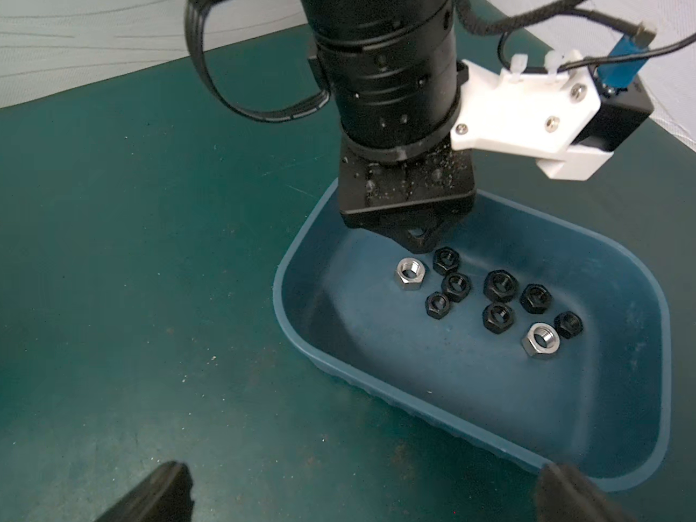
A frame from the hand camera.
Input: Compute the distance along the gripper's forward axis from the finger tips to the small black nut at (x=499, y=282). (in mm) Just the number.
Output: 222
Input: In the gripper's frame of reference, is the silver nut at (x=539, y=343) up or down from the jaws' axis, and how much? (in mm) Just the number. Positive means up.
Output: -88
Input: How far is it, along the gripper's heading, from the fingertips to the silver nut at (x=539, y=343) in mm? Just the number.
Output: 183
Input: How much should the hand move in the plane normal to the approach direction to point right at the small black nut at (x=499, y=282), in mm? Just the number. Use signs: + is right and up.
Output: [+124, -56]
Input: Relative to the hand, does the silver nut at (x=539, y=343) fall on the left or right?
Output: right
